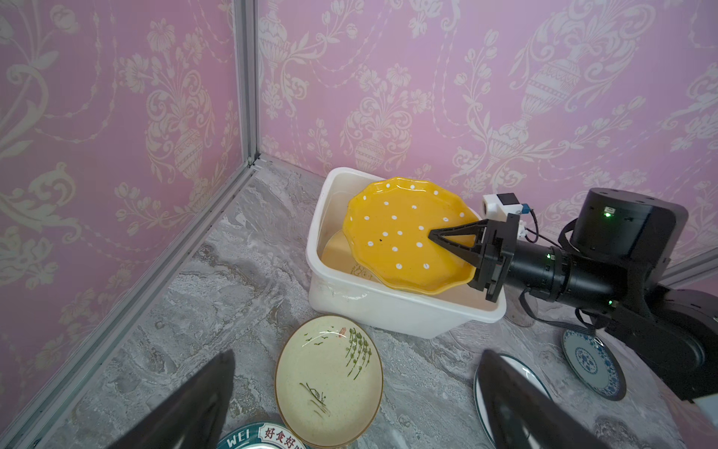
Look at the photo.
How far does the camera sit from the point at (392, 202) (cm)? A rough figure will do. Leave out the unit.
40
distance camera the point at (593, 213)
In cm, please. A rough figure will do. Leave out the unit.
25
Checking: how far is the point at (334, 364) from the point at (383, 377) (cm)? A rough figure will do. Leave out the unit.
9
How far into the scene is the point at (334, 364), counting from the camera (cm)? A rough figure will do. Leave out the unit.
44
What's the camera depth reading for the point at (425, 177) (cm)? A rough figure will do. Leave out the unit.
68
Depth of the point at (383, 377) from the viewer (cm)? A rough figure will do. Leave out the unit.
43
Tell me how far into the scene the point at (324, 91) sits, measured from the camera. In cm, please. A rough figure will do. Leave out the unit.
59
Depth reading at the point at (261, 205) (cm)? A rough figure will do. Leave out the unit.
61
